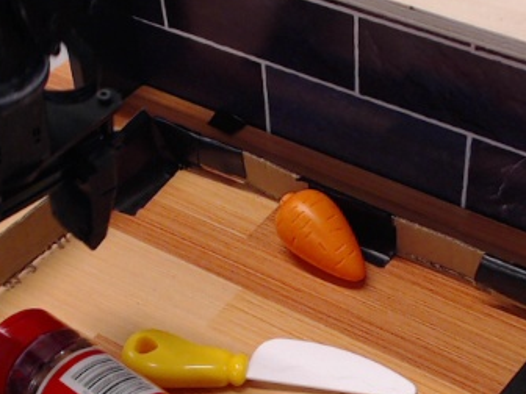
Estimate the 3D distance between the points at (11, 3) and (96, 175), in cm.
9.8
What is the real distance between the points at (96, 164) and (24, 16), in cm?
9.5
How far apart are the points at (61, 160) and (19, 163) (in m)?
0.036
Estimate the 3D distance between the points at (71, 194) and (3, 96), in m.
0.094
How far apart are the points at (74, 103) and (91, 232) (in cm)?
5.8
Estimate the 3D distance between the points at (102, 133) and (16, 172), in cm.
4.6
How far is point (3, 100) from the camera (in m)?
0.300
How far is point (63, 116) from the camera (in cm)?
36.0
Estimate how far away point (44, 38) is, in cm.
29.1
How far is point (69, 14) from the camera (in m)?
0.301
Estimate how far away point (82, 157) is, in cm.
37.4
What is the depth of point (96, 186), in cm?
37.5
